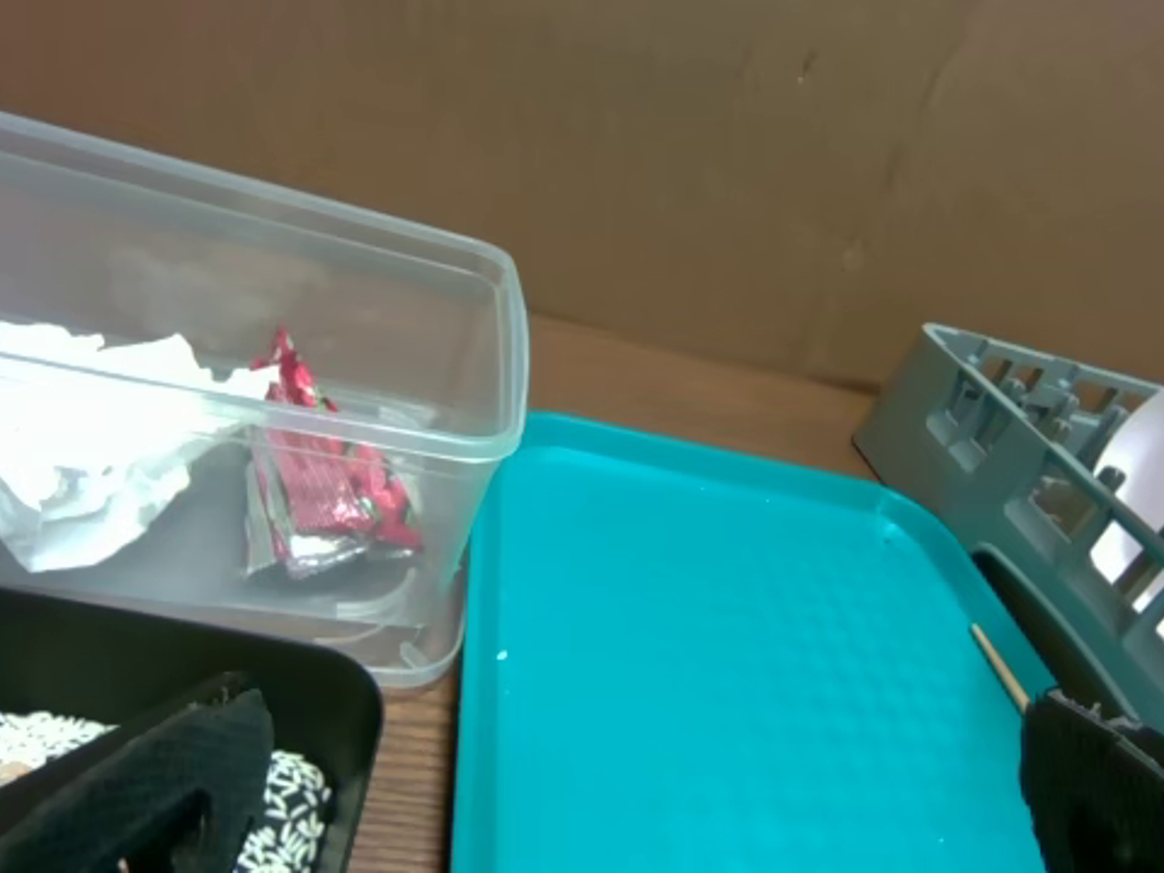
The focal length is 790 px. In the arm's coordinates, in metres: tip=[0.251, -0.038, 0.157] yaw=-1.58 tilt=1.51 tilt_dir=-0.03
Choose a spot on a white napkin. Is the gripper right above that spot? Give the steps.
White napkin: at (73, 447)
Going straight down, the gripper lands: below the picture
Error right in the picture ≈ -0.150 m
Error up in the picture ≈ 0.140 m
Picture right, in the arm's axes = (cos(yaw), sin(yaw)) = (cos(-1.58), sin(-1.58)) = (-0.009, -1.000)
Picture up, in the arm's axes = (-sin(yaw), cos(yaw)) = (1.000, -0.009)
Move = error right * picture right + error up * picture up = -0.150 * (-0.009, -1.000) + 0.140 * (1.000, -0.009) = (0.141, 0.149) m
Goal = tip + move = (0.251, -0.038) + (0.141, 0.149) = (0.392, 0.111) m
Distance to move = sqrt(0.141^2 + 0.149^2) = 0.205 m
Lined up (within 0.02 m)? 0.205 >= 0.02, so no
